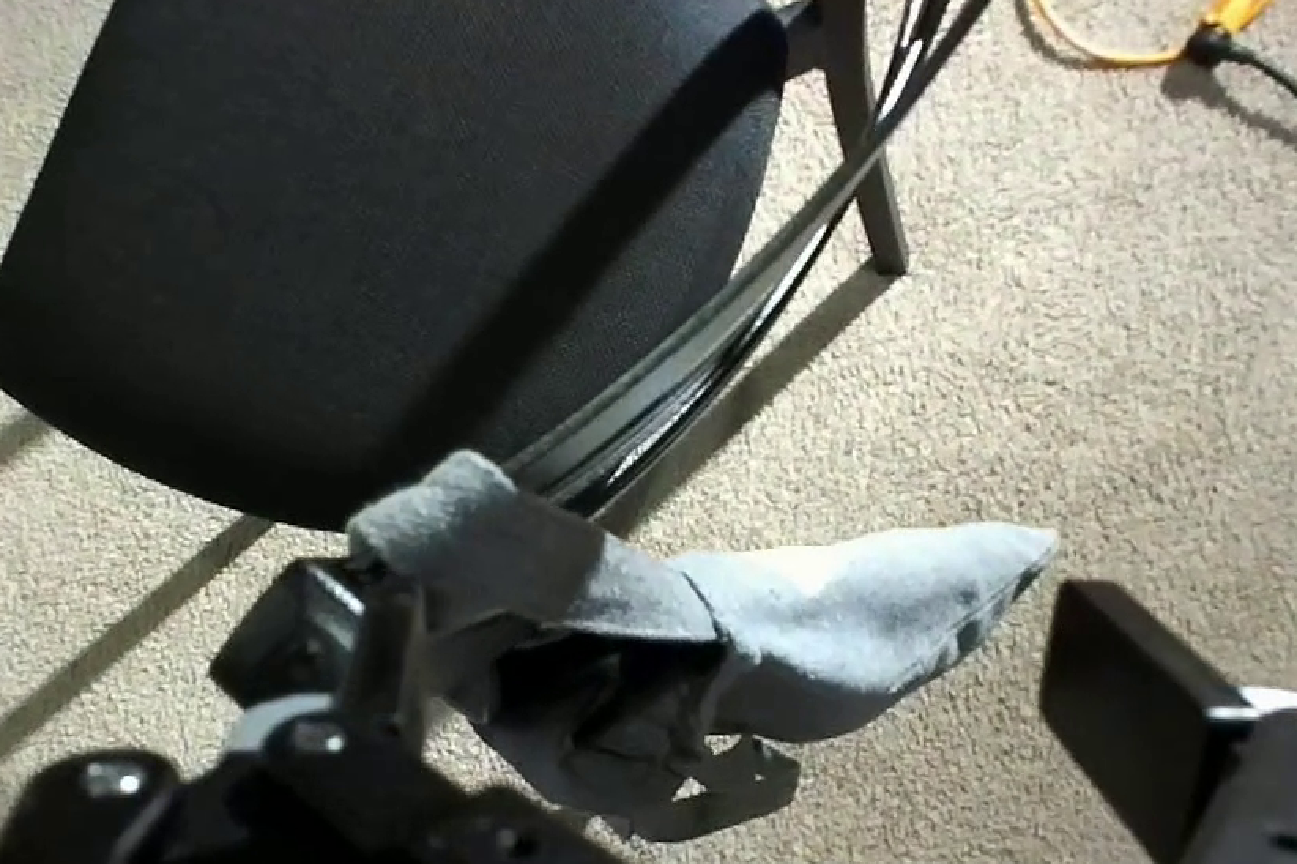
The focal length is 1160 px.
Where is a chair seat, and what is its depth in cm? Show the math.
Location: (399, 186)
Opposite edges: (11, 240), (743, 240)
Size in pixels = 743 - 11 = 732 px
Real size ≈ 43.3 cm
Depth = focal length × real size / size in pixels = 1160 × 43.3 / 732 = 68.6 cm
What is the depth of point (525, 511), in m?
0.21
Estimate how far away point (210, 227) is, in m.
0.67
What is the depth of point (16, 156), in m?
1.36
